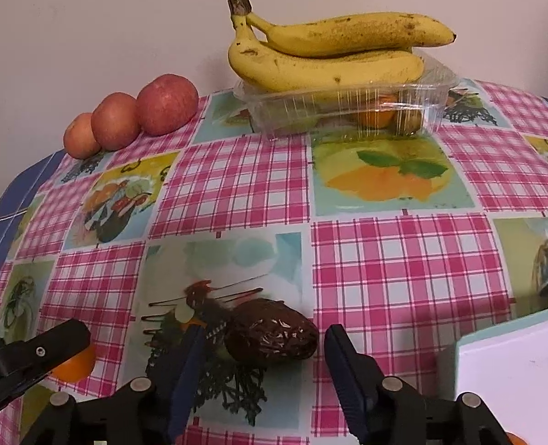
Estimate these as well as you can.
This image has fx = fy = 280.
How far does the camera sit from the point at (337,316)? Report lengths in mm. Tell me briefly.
The camera is 139 millimetres from the point at (337,316).
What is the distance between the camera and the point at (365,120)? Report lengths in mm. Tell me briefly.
Somewhere near 214 millimetres.
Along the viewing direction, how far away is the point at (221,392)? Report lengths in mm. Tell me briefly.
Maybe 125 millimetres.
